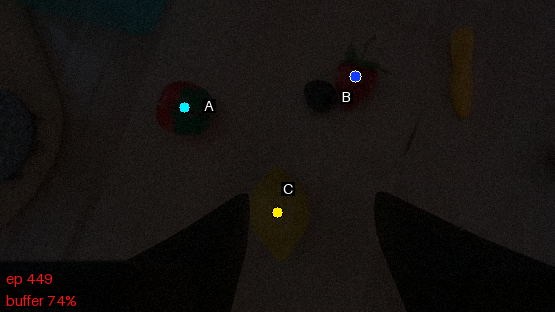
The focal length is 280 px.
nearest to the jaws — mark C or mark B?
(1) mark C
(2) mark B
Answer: (1) mark C
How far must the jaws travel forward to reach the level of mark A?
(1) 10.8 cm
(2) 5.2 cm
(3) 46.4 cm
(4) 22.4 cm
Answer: (1) 10.8 cm
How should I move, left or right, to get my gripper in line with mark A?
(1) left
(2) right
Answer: (1) left
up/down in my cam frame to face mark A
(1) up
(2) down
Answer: (1) up
